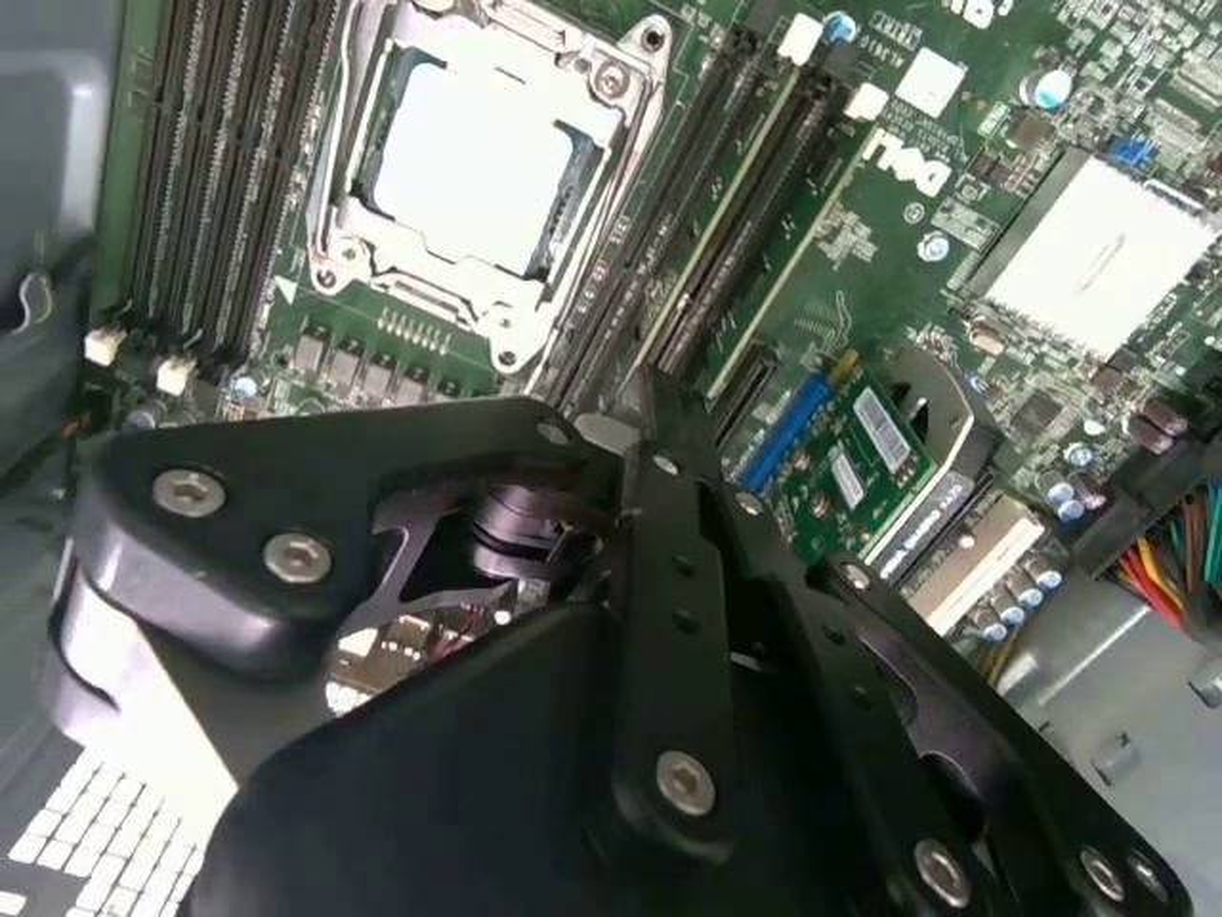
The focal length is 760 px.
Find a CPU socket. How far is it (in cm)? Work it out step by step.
Position in the image: (482, 161)
Endpoints: (323, 142), (619, 202)
Apparent size = √((619 - 323)² + (202 - 142)²) = 302 px
Real size ≈ 7.8 cm
Depth = focal length · real size / apparent size = 760 · 7.8 / 302 = 19.6 cm
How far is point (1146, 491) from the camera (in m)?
0.229
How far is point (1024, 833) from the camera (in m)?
0.087
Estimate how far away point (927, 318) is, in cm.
21.8
